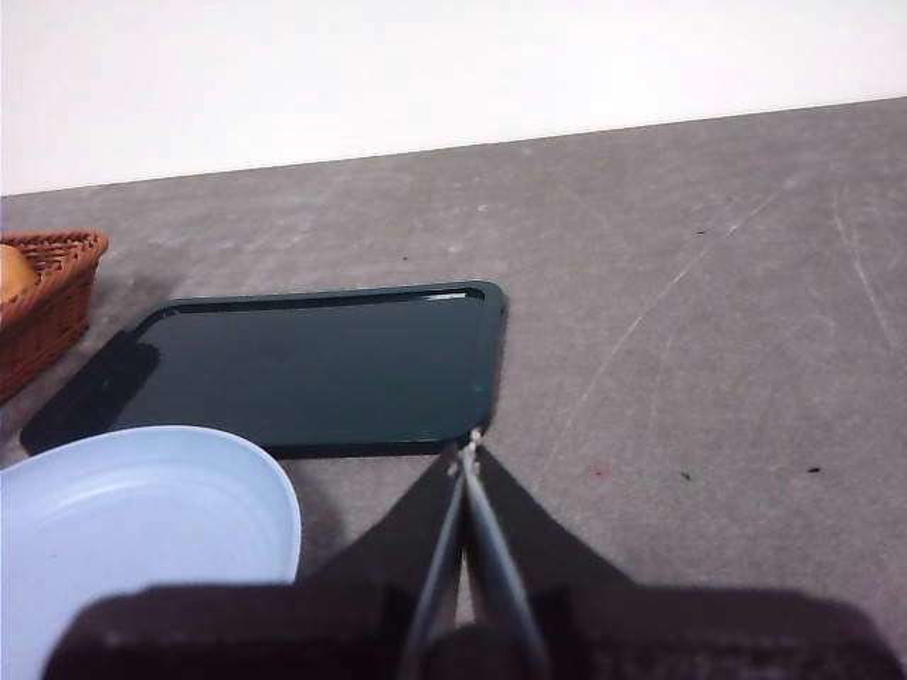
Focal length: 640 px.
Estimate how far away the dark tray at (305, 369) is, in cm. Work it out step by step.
True size: about 27.5 cm
Edge pixels: (60, 389), (501, 365)
Size in the image = sqrt((501 - 60)^2 + (389 - 365)^2) = 442 px
Depth = focal length * true size / size in the image = 640 * 27.5 / 442 = 39.8 cm
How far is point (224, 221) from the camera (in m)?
0.638
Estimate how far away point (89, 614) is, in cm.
5.5
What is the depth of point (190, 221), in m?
0.653
